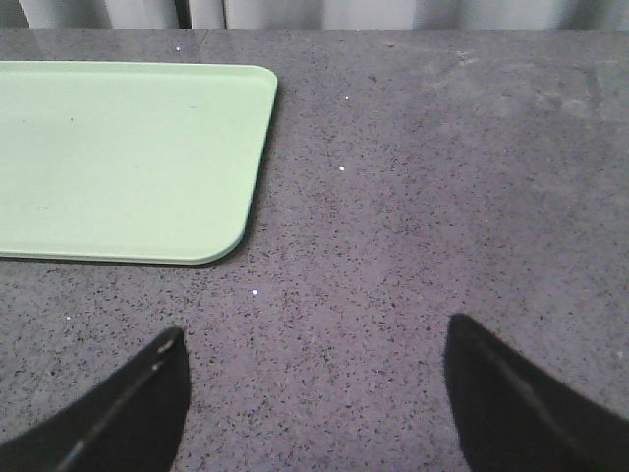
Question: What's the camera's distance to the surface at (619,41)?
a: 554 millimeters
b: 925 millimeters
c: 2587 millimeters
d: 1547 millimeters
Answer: a

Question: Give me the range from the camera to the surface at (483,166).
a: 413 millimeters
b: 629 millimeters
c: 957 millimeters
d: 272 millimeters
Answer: a

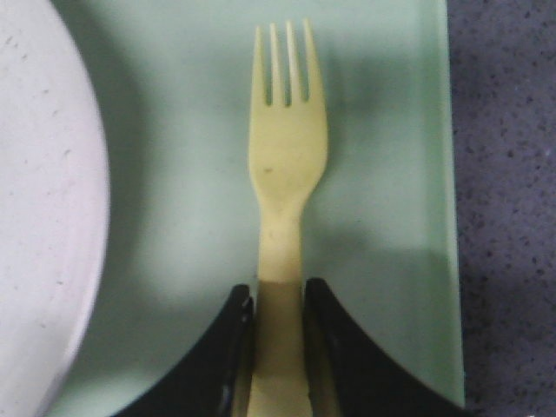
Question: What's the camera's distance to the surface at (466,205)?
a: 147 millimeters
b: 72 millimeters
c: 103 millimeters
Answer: a

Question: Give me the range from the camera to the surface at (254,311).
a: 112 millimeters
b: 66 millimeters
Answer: a

